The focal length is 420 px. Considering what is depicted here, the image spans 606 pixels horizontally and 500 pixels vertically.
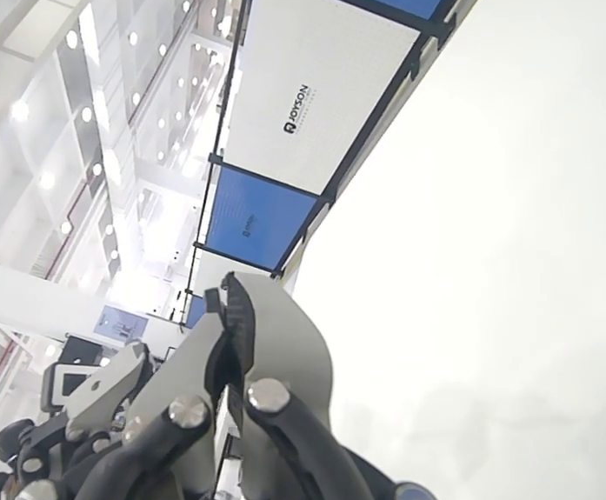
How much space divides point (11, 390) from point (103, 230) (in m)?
3.514

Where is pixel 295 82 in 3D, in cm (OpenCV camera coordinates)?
(-6.9, -100.3, 262.9)

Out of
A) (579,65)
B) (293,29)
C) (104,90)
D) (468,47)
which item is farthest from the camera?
(104,90)

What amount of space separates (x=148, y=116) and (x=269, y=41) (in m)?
6.355

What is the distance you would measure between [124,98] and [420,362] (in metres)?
8.906

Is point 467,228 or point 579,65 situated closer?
point 579,65

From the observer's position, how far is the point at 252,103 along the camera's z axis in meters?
2.753

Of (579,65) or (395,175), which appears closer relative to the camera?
(579,65)

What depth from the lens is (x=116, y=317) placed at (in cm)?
551.3

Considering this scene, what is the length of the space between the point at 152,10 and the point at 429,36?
26.016 ft

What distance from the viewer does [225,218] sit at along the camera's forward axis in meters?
3.655

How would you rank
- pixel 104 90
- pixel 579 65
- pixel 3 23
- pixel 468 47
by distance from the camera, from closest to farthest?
pixel 579 65 < pixel 468 47 < pixel 3 23 < pixel 104 90

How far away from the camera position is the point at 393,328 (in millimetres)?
323

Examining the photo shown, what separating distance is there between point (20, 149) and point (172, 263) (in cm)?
324.8

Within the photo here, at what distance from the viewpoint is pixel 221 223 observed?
3.718 m

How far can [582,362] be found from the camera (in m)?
0.173

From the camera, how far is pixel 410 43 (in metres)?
2.440

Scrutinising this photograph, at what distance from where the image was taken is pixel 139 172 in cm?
766.7

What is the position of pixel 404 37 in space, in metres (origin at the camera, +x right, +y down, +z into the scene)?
(0.510, -1.095, 2.416)

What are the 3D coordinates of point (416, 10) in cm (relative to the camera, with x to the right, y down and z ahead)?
(53.8, -117.2, 232.2)

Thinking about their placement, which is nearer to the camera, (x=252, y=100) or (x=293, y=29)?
(x=293, y=29)

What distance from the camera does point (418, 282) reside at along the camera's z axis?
1.041 ft

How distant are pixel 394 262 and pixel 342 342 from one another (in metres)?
0.099
